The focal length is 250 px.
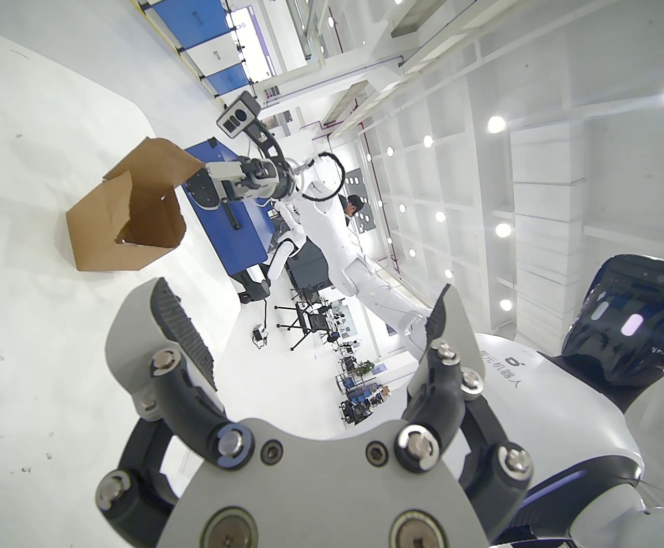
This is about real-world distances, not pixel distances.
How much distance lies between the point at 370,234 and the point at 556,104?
4.555 meters

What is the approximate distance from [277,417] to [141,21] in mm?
4985

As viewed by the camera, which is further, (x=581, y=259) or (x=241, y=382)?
(x=581, y=259)

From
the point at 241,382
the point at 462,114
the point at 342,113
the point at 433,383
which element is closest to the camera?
the point at 433,383

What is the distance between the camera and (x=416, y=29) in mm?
3859

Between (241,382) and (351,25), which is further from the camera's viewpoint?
(351,25)

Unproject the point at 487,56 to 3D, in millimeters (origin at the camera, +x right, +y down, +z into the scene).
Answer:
(2165, -2954, 3010)

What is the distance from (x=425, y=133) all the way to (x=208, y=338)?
18.277 feet

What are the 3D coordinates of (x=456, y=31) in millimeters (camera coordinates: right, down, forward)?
(1688, -3160, 2886)

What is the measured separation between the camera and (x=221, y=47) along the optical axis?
4.035 m

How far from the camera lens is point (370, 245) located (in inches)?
270.71

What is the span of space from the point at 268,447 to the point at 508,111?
179.18 inches

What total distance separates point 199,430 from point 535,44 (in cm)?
433.6

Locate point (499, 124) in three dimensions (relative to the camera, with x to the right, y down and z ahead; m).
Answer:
(2.463, -2.183, 3.289)

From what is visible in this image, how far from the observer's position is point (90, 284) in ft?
0.965

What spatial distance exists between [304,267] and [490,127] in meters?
3.830

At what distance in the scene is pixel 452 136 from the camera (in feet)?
13.194

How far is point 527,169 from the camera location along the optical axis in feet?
10.744

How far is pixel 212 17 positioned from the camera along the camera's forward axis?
3417 millimetres

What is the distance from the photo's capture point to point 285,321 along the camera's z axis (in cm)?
441.9

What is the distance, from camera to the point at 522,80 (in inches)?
109.45

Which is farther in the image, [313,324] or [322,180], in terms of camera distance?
[313,324]

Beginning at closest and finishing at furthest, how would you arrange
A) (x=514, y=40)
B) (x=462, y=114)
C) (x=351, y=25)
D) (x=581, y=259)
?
(x=514, y=40) → (x=581, y=259) → (x=462, y=114) → (x=351, y=25)
